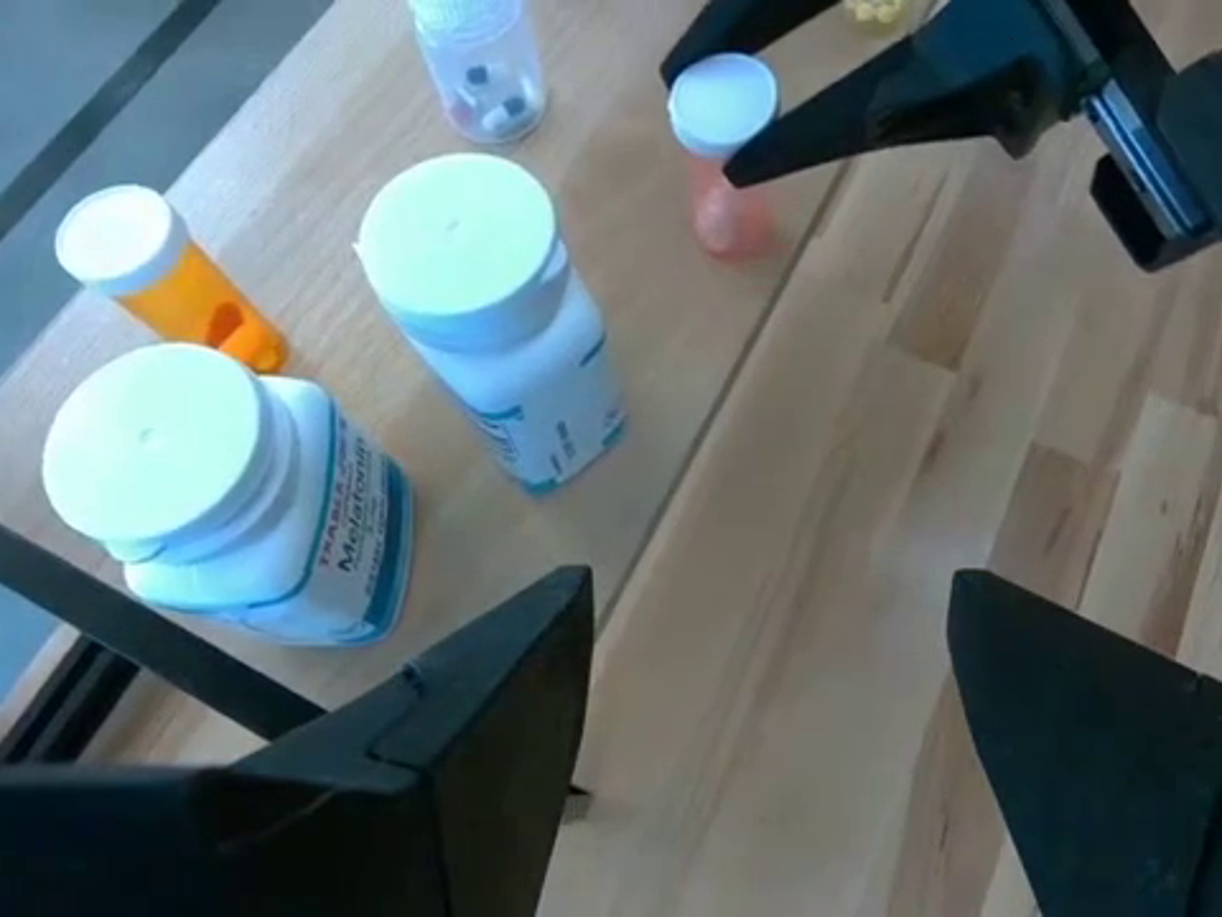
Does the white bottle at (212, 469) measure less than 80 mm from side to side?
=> Yes.
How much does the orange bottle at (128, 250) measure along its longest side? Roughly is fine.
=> Looks like 64 mm.
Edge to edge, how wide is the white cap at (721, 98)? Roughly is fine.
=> The white cap at (721, 98): about 29 mm.
